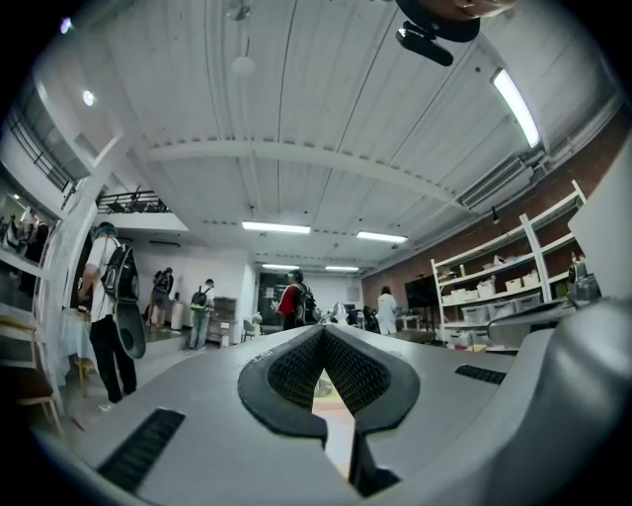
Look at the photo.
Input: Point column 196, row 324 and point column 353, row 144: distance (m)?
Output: 4.24 metres
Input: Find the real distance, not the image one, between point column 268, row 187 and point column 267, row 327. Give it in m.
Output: 4.59 metres
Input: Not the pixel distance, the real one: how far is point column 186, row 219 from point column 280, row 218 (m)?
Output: 2.02 metres
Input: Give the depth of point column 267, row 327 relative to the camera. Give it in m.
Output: 4.74 metres
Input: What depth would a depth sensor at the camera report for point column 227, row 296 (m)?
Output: 3.54 metres
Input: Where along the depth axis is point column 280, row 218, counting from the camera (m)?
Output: 3.01 metres
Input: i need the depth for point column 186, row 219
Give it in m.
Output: 2.43 metres
